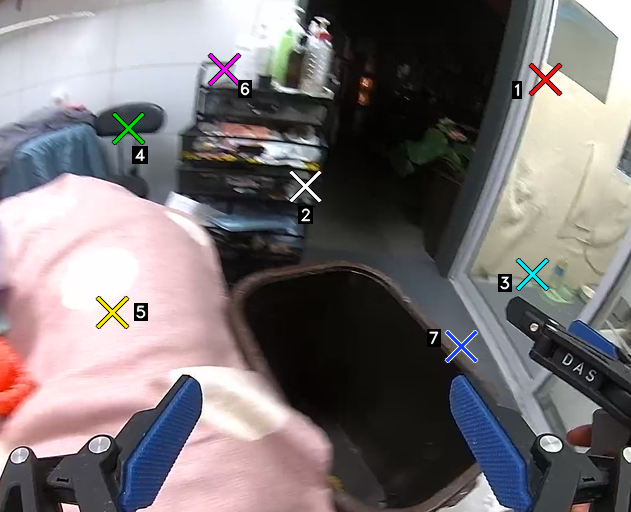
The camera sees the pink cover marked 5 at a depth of 212 millimeters.
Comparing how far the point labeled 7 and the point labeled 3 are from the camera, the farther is the point labeled 3.
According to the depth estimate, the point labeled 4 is 1081 millimeters from the camera.
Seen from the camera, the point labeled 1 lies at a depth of 1106 millimeters.
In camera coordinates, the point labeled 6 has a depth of 1129 millimeters.
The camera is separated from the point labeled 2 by 770 millimeters.
